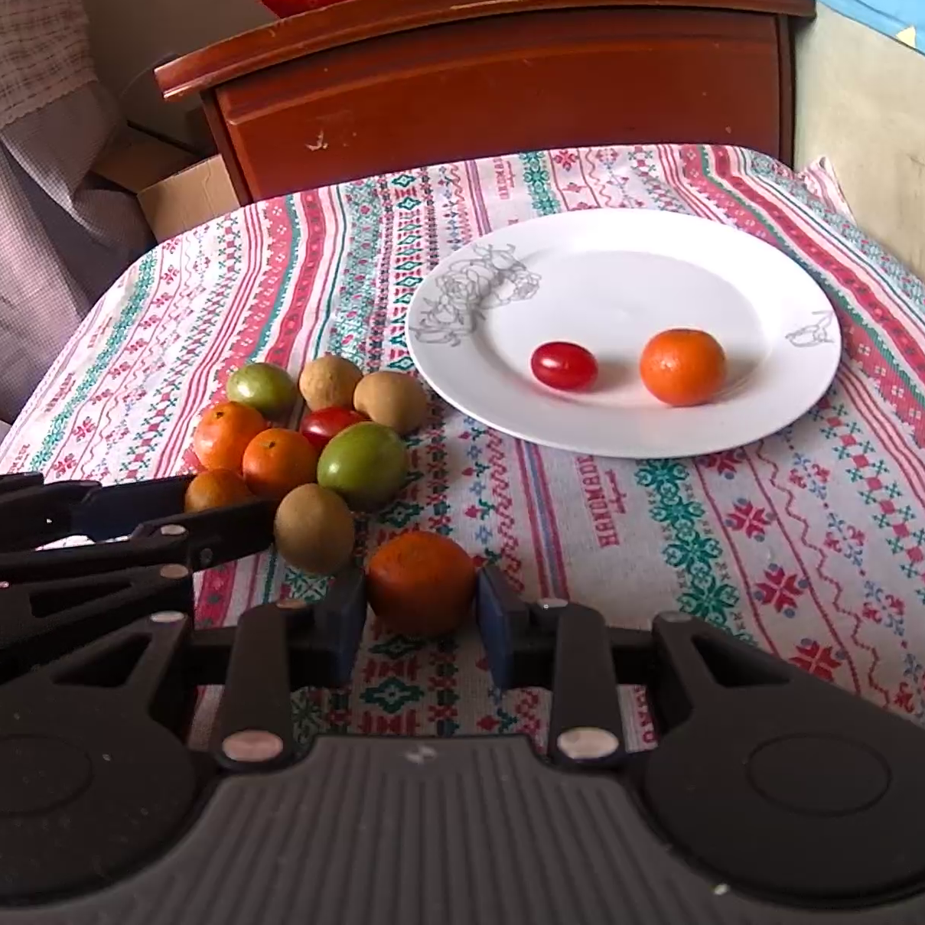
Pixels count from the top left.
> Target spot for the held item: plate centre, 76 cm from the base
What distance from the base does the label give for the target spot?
The label gives 76 cm from the base.
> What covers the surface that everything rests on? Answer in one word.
Tablecloth
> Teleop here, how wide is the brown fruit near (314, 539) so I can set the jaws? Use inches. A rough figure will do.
1 inch
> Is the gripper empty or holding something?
Holding something
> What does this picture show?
A black gripper holds a small orange fruit over a patterned tablecloth, next to a pile of small fruits and a white plate with two more on it.
